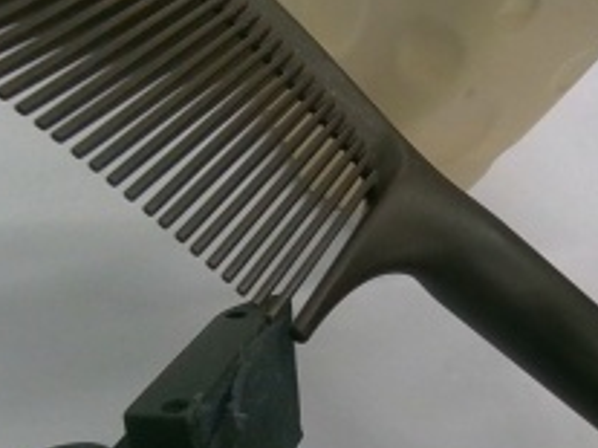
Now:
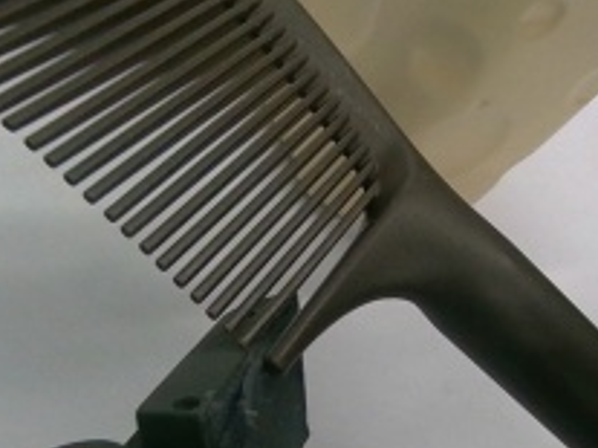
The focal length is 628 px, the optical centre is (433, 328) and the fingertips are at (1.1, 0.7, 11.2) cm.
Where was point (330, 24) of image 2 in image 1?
[322, 29]
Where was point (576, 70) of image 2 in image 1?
[555, 58]
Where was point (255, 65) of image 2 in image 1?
[257, 72]
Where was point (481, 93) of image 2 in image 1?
[466, 84]
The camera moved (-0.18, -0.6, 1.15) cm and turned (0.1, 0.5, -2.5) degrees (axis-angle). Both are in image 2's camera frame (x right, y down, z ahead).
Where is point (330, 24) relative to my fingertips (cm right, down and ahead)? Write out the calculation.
Match in image 1: (322, 29)
Lens distortion: small
Without the rotation = (322, 29) rotated by (-0.1, -0.5, 2.5) degrees = (330, 25)
Shift in y = 25 - 24 = 1 px, too small to triangulate
Depth by eye ≈ 17.2 cm
Right of the camera = (x - centre x) × depth / focal length = (330 - 433) × 17.2 / 628 = -2.8 cm
Down from the camera = (y - centre y) × depth / focal length = (24 - 328) × 17.2 / 628 = -8.3 cm
From the fingertips = (right, down, depth) - fingertips = (-2.8, -8.3, 17.2) - (1.1, 0.7, 11.2) = (-3.9, -9.0, 6.0) cm
Between the fingers? no
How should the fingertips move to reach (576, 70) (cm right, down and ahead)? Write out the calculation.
Match in image 1: (555, 58)
Lens distortion: small
Without the rotation = (555, 58) rotated by (-0.1, -0.5, 2.5) degrees = (561, 65)
Shift in x = 561 - 576 = -15 px
Pixels from centre = 561 - 433 = 128 px
Depth = (focal length × move right - pixels from centre × move ahead) / shift = (628 × (-0.18) - 128 × 1.15) / (-15) = (-113.04 - 147.2) / (-15) = -260.24 / (-15) = 17.3 cm
Right of the camera = (x - centre x) × depth / focal length = (576 - 433) × 17.3 / 628 = 3.9 cm
Down from the camera = (y - centre y) × depth / focal length = (70 - 328) × 17.3 / 628 = -7.1 cm
From the fingertips = (right, down, depth) - fingertips = (3.9, -7.1, 17.3) - (1.1, 0.7, 11.2) = (2.8, -7.8, 6.1) cm
Between the fingers? no
